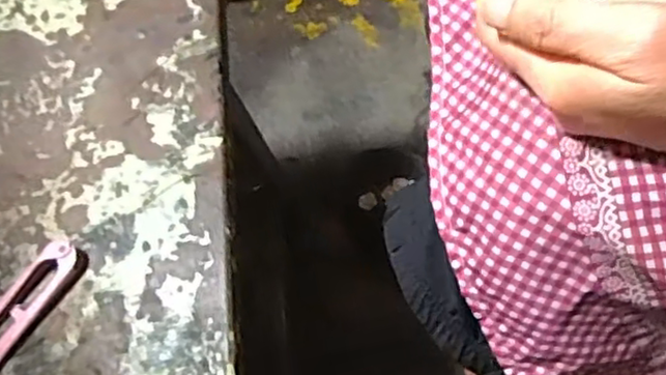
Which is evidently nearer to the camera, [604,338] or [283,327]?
[604,338]

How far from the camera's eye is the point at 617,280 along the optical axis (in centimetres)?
27.1

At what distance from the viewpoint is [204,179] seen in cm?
38.2

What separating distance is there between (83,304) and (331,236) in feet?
1.253

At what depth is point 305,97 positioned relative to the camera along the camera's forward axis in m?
0.853

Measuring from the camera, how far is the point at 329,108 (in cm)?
84.5

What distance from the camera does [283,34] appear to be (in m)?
0.889

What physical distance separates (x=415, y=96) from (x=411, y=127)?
0.157ft

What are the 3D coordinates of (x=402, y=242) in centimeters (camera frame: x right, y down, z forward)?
(3.5, 2.7, 34.4)

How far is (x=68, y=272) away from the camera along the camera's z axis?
0.365 meters

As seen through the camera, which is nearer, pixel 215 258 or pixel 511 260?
pixel 511 260

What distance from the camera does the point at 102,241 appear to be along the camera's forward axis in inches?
14.86

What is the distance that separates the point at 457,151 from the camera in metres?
0.291

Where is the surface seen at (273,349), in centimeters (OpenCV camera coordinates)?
(-5.4, 15.5, 69.0)

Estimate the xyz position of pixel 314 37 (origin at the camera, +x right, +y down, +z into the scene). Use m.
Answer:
(-0.021, -0.186, 0.884)

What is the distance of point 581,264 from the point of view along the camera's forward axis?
0.887 ft

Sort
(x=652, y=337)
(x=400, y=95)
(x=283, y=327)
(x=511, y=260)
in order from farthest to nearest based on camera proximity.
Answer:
(x=400, y=95) → (x=283, y=327) → (x=652, y=337) → (x=511, y=260)

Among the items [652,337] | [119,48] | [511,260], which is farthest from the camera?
[119,48]

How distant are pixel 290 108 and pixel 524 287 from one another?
0.593 meters

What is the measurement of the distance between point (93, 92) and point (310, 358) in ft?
1.212

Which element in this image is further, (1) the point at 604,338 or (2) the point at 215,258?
(2) the point at 215,258

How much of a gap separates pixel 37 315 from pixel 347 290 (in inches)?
15.35

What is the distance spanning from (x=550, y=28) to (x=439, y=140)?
9.3cm
